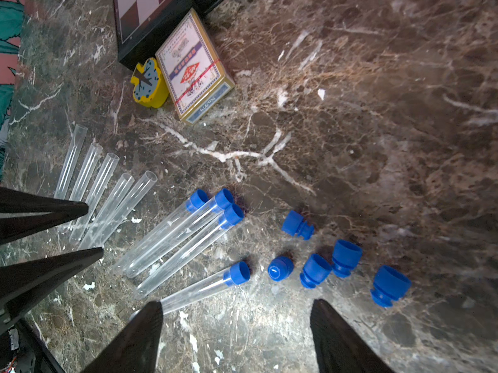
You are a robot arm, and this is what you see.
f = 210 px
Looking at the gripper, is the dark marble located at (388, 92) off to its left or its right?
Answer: right
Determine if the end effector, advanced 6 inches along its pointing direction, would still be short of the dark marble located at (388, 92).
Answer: no
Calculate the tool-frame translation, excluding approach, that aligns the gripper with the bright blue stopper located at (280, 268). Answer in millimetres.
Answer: right: 32, down: 23
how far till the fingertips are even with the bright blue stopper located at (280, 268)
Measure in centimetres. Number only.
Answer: 4.7
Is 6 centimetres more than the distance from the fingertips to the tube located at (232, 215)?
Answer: no
